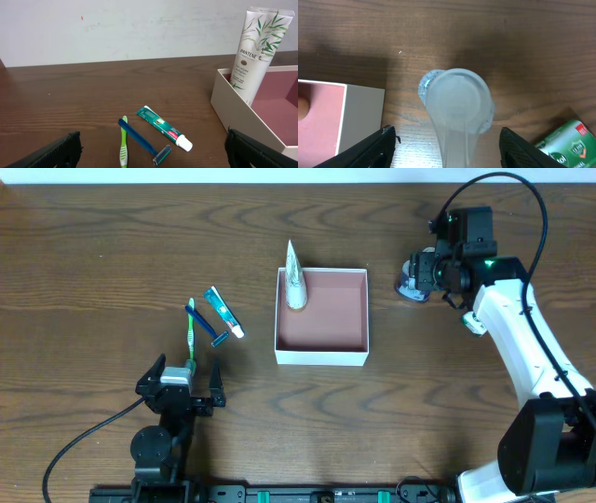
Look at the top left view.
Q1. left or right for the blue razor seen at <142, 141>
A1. left

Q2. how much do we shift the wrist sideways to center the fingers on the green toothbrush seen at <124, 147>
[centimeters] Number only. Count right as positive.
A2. -4.4

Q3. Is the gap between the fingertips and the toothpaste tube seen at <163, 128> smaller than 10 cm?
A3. no

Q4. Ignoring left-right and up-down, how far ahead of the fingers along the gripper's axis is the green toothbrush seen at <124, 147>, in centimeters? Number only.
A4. 11.3

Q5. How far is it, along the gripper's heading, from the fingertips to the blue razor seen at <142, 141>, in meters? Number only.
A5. 0.129

